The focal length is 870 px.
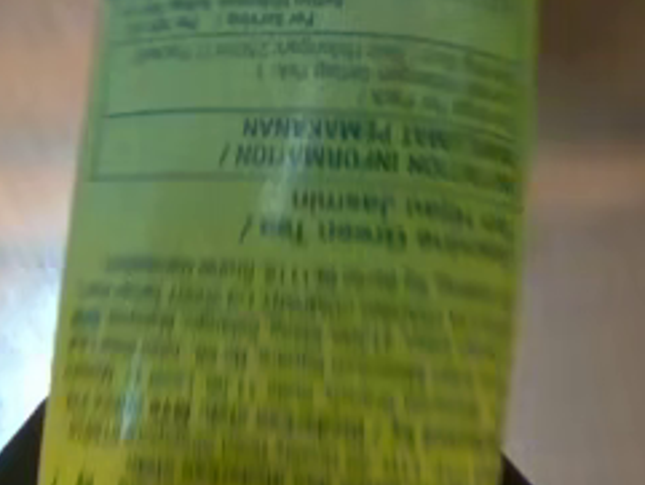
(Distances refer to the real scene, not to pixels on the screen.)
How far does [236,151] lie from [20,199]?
0.337 feet

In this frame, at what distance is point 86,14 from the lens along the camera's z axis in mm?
145

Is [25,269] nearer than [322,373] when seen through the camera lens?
No

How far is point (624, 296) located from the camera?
15.9 centimetres

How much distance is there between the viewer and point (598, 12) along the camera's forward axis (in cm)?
14.5

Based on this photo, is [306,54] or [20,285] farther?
[20,285]

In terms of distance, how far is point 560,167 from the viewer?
0.153 m

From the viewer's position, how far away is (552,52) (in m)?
0.147

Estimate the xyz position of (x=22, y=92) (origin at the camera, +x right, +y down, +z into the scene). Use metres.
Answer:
(-0.053, -0.027, 0.149)

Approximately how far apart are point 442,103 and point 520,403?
4.26 inches

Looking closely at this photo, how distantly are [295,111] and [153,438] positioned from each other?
26mm

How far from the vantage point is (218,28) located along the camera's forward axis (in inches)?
2.60

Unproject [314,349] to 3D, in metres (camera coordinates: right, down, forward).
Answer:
(-0.001, 0.007, 0.063)

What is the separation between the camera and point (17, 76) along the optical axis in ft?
0.485

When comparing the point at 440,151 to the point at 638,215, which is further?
the point at 638,215

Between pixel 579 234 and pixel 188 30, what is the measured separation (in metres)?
0.106

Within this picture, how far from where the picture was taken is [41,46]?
0.481ft

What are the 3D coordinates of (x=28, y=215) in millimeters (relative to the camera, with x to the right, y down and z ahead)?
(-54, -5, 155)

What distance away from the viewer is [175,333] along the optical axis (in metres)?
0.063

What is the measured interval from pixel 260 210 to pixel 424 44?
0.060 ft
